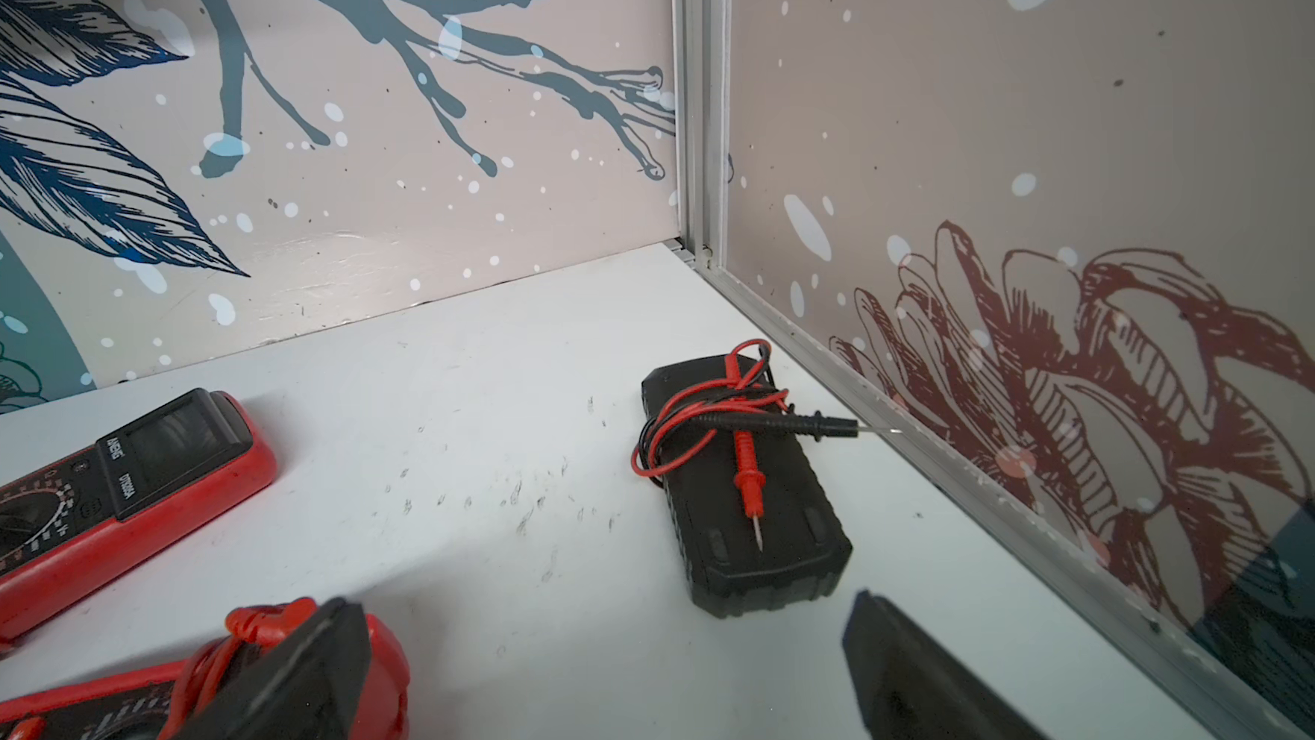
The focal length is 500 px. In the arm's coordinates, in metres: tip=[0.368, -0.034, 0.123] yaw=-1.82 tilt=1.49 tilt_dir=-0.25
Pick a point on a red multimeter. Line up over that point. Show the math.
Red multimeter: at (115, 729)
Spot straight below the gripper: below the image
Error right in the image ≈ -0.151 m
Error up in the image ≈ 0.015 m
Image right, in the arm's axes = (cos(yaw), sin(yaw)) = (cos(-1.82), sin(-1.82)) = (-0.247, -0.969)
Image up, in the arm's axes = (-sin(yaw), cos(yaw)) = (0.969, -0.247)
Move = error right · image right + error up · image up = -0.151 · (-0.247, -0.969) + 0.015 · (0.969, -0.247) = (0.052, 0.143) m
New position = tip + move = (0.368, -0.034) + (0.052, 0.143) = (0.420, 0.109) m
Distance to move = √(0.052² + 0.143²) = 0.152 m
Lined up before the move (within 0.02 m)? 0.152 ≥ 0.02, so no
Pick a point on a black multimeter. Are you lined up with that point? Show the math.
Black multimeter: at (791, 549)
Spot straight below the gripper: below the image
Error right in the image ≈ 0.067 m
Error up in the image ≈ 0.073 m
Image right, in the arm's axes = (cos(yaw), sin(yaw)) = (cos(-1.82), sin(-1.82)) = (-0.247, -0.969)
Image up, in the arm's axes = (-sin(yaw), cos(yaw)) = (0.969, -0.247)
Move = error right · image right + error up · image up = 0.067 · (-0.247, -0.969) + 0.073 · (0.969, -0.247) = (0.054, -0.083) m
New position = tip + move = (0.368, -0.034) + (0.054, -0.083) = (0.422, -0.117) m
Distance to move = √(0.054² + (-0.083)²) = 0.099 m
Lined up (within 0.02 m)? 0.099 ≥ 0.02, so no
